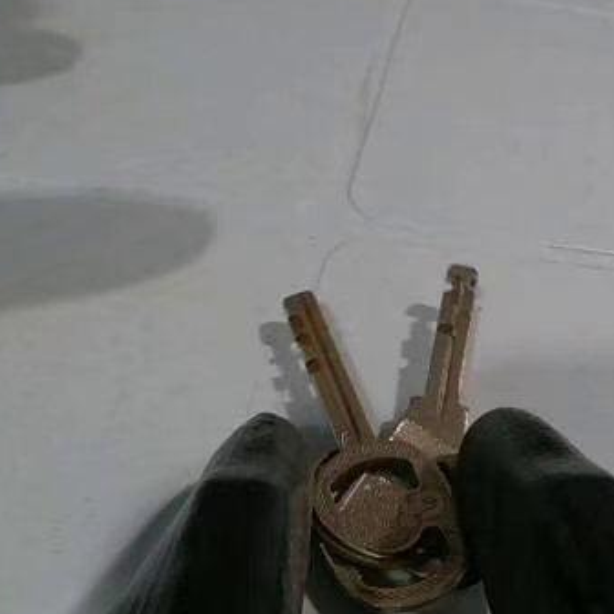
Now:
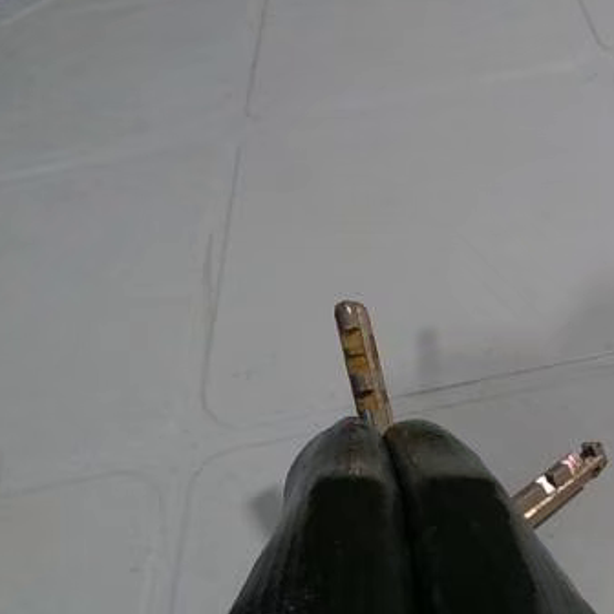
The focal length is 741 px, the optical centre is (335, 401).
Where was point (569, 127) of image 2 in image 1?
out of view
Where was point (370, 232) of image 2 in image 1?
[526, 107]
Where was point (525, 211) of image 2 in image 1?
out of view
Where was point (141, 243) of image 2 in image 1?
[299, 47]
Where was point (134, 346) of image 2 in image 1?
[282, 127]
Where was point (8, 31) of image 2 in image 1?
out of view
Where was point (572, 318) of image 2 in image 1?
out of view
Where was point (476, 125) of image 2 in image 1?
out of view
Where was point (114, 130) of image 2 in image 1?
out of view
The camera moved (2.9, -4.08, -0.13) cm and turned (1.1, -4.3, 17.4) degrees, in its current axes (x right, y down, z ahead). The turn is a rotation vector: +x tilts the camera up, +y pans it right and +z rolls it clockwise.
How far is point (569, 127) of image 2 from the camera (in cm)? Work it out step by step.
Match in image 1: out of view, so can't triangulate
Depth ≈ 20.1 cm
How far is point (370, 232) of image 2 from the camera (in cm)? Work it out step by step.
Match in image 1: (526, 107)
Lens distortion: small
Without the rotation = (526, 107) rotated by (-1.1, 4.3, -17.4) degrees = (487, 66)
Disparity in y = 66 - 232 = -166 px
Pixels from centre = 66 - 401 = -335 px
Depth = (focal length * move down - pixels from centre * move ahead) / disparity = (741 * (-4.08) - (-335) * (-0.13)) / (-166) = (-3023.28 - 43.55) / (-166) = -3066.83 / (-166) = 18.5 cm
